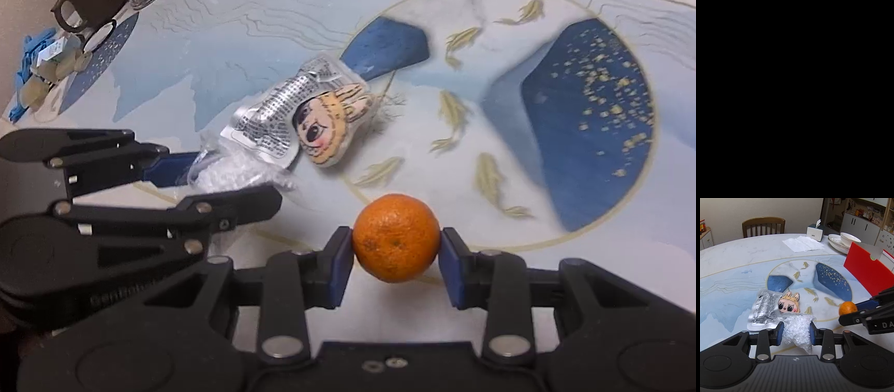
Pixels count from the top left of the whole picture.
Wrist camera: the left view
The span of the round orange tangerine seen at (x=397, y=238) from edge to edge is 3.3 cm.
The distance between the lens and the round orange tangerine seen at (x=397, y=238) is 13.3 cm.
